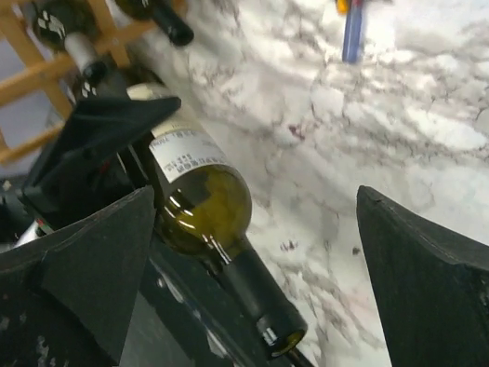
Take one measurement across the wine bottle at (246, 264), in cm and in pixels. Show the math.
Real size ≈ 17.1 cm
Endpoints: (147, 137), (302, 337)
Apparent size = √((302 − 147)² + (337 − 137)²) = 253 px
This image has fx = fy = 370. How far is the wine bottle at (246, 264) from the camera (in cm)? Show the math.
Distance = focal length × real size ÷ apparent size = 370 × 17.1 ÷ 253 = 25.0 cm
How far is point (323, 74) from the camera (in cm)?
41.0
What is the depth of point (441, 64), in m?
0.340
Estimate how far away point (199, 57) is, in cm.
52.5
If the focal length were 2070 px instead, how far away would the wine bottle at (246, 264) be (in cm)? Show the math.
Distance = focal length × real size ÷ apparent size = 2070 × 17.1 ÷ 253 = 139.9 cm
